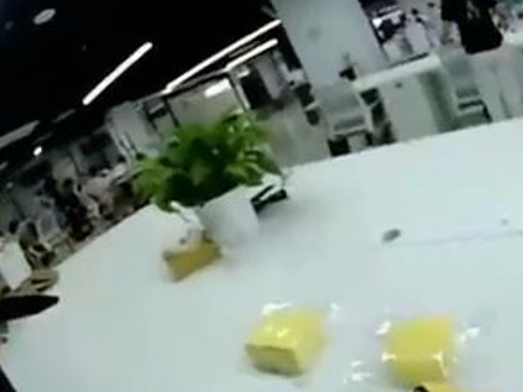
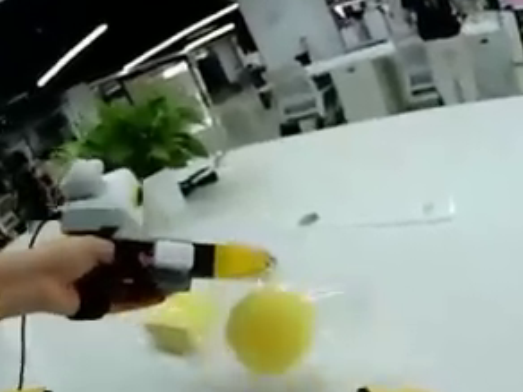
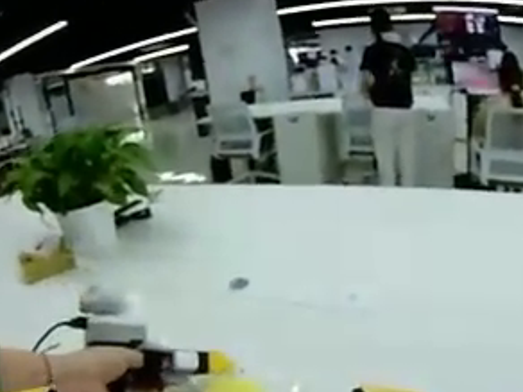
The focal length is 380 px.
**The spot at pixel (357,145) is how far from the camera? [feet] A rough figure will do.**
11

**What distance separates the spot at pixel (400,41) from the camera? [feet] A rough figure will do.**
9

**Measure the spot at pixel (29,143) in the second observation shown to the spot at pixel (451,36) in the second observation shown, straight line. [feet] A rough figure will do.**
18

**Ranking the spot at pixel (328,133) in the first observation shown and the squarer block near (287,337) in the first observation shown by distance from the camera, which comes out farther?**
spot at pixel (328,133) in the first observation shown

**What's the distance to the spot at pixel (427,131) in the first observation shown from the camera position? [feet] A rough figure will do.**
10

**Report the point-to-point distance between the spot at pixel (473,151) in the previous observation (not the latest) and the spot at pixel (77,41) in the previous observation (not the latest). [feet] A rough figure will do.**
18

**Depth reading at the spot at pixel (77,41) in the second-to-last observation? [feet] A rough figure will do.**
16

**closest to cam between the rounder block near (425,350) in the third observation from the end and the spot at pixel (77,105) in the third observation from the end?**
rounder block near (425,350) in the third observation from the end

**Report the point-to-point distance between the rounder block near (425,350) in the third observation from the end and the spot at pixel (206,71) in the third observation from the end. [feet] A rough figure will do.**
19

